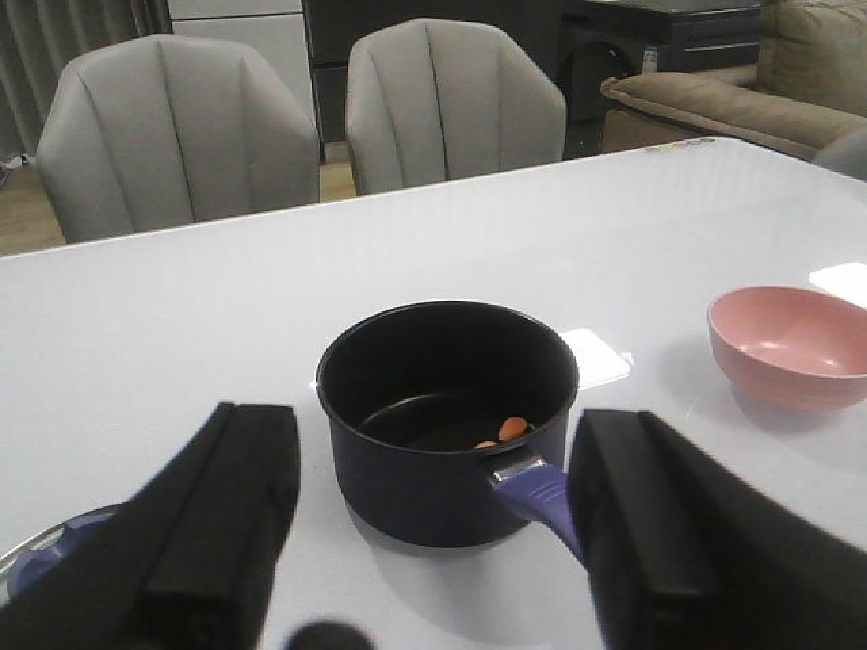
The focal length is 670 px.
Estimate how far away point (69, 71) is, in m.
1.104
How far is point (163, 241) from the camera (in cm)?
83.0
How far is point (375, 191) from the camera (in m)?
1.247
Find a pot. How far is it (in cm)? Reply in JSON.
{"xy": [434, 503], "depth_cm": 38.4}
